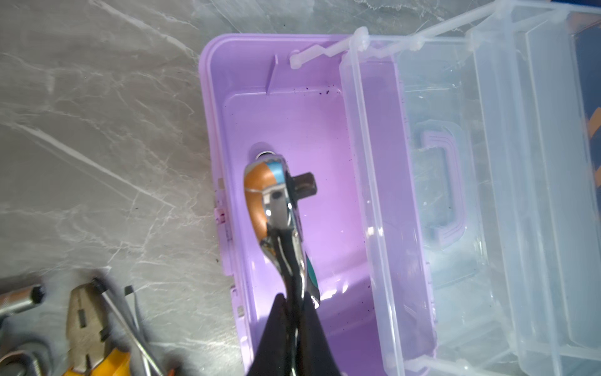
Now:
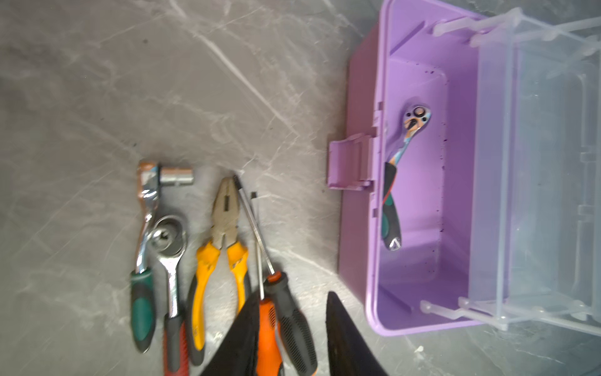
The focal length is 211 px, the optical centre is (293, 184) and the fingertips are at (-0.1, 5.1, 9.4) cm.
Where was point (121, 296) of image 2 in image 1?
out of view
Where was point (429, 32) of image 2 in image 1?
[288, 64]
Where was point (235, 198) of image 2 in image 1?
[94, 308]
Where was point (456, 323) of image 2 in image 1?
out of view
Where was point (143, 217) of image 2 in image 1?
out of view
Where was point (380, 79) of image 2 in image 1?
[213, 152]
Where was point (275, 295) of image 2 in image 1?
out of view
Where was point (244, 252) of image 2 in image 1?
[117, 367]
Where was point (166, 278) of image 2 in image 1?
out of view
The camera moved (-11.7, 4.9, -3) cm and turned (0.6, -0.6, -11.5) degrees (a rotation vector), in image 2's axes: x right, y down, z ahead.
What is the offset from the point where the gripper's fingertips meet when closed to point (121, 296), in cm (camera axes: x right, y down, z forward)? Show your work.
Same point in image 1: out of view, so can't triangulate
Estimated depth ~ 18.9 cm
Right of the camera ~ -15.4 cm
Down from the camera ~ 9.4 cm
From the fingertips = (right, down, depth) - fingertips = (-15.4, 9.4, 18.9) - (-0.1, 5.1, 9.4) = (-15.3, 4.3, 9.5) cm
Between the fingers? no
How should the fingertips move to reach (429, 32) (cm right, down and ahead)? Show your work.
Same point in image 1: (288, 64)
Lens distortion: small
Corrected for the turn = (288, 64) rotated by (-0.6, 0.6, 11.5) degrees = (314, 68)
Disparity in x = 314 - 429 = -115 px
Pixels from centre = 314 - 293 = 21 px
Depth = (focal length * move right - pixels from centre * move ahead) / disparity = (211 * (-11.7) - 21 * (-3)) / (-115) = (-2468.7 - (-63)) / (-115) = -2405.7 / (-115) = 20.9 cm
Right of the camera ~ 13.6 cm
Down from the camera ~ -14.1 cm
From the fingertips = (right, down, depth) - fingertips = (13.6, -14.1, 20.9) - (-0.1, 5.1, 9.4) = (13.7, -19.2, 11.5) cm
Between the fingers? no
